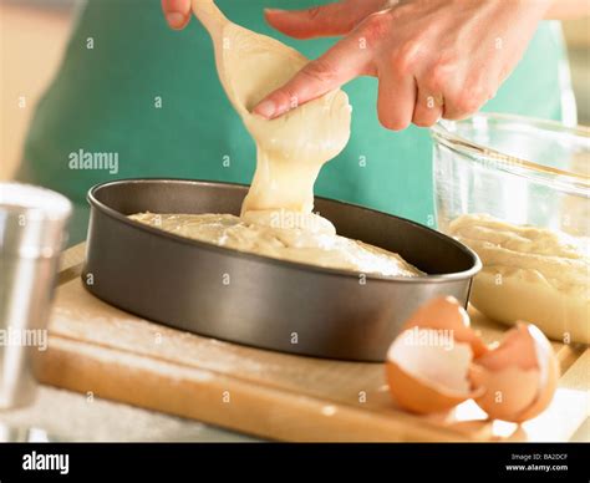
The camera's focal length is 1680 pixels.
1.4 m: is the brown eggshell at (x=517, y=375) farther than that from the camera? Return JSON. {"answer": false}
Estimate, in the real 3D scene, the distance from the cracked eggshell half at (x=428, y=372) to pixel (x=523, y=244). Measure in m. Return JSON. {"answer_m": 0.195}
how far away is the cracked eggshell half at (x=428, y=372) from the camera in this shot
Measure in m. Return JSON. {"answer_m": 0.751}
Of the two, pixel (x=108, y=376) and pixel (x=523, y=244), which is closest to the camera? Return JSON. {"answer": "pixel (x=108, y=376)"}
Pixel (x=305, y=381) or pixel (x=430, y=10): which one is farther away from the camera? Return JSON. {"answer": "pixel (x=430, y=10)"}
Quick check: how far is the brown eggshell at (x=517, y=375) from pixel (x=108, y=376) (m)? Return JSON. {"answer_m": 0.185}
Estimate the true distance between pixel (x=305, y=381) and pixel (x=430, y=10). Measure in m. Return JSON. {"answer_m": 0.248}
